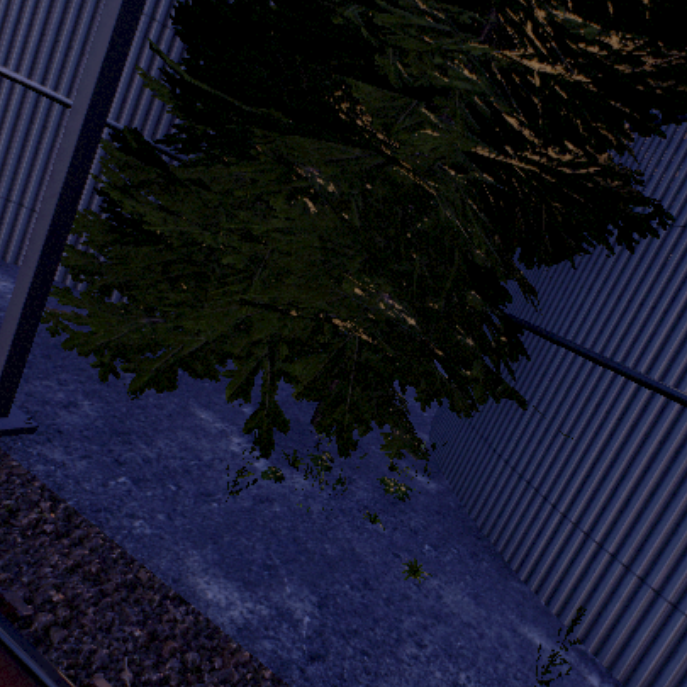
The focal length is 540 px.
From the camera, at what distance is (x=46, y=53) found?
9.38 metres

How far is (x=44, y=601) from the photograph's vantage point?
318 centimetres

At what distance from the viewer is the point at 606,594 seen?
528 centimetres

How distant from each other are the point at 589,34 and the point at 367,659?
6.02 m

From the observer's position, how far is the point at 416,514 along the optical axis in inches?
268

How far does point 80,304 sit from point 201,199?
2.62 meters

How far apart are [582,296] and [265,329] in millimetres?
4233

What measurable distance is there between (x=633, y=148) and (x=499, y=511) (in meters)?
5.33

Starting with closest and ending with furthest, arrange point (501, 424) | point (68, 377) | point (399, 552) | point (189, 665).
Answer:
point (189, 665), point (399, 552), point (68, 377), point (501, 424)

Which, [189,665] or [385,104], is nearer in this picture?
[189,665]

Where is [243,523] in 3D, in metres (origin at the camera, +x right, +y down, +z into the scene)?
(-0.90, 1.70, 5.06)

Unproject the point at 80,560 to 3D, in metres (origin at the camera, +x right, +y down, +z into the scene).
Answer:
(-1.71, 1.46, 3.69)

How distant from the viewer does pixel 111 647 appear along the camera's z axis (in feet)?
10.0

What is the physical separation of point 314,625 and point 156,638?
4.17ft

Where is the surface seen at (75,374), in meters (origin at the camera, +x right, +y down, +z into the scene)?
(-3.09, 0.41, 6.75)

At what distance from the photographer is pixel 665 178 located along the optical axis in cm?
649

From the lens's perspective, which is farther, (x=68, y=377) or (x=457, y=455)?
(x=457, y=455)

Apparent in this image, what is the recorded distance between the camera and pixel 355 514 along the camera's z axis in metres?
6.12

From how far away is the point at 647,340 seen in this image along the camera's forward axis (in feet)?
19.2

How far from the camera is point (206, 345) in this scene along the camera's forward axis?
22.4ft

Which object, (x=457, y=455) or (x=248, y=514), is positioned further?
(x=457, y=455)

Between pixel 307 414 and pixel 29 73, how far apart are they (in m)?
6.83

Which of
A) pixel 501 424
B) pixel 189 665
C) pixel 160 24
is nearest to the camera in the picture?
pixel 189 665
